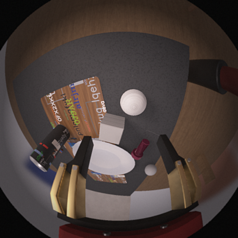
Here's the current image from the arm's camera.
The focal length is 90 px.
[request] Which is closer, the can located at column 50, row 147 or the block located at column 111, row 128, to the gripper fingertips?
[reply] the block
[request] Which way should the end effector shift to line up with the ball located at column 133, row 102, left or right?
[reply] right
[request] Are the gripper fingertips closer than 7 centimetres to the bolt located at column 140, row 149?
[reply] no
